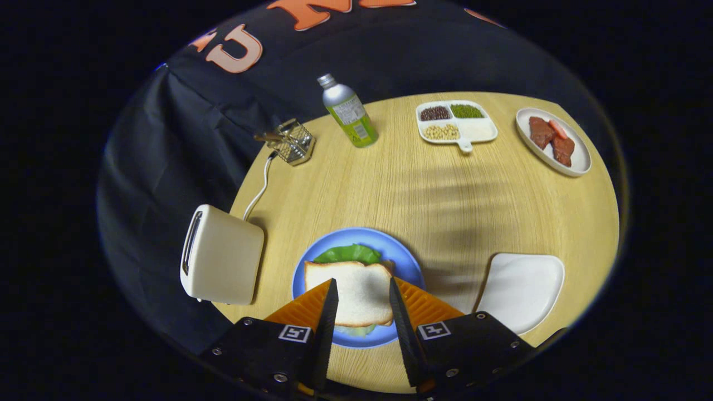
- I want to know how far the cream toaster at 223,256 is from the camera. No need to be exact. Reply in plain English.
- 0.27 m, roughly.
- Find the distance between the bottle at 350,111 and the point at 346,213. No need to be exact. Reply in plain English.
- Best guess: 0.22 m.
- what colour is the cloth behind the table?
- it's a very dark navy or black.
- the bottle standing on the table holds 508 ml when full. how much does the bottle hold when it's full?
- 508 ml
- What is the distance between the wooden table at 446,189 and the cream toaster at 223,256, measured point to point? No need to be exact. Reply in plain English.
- I get 0.43 m.
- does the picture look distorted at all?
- yes, it has a curved fisheye look with black around the edges.
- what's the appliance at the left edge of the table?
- a toaster
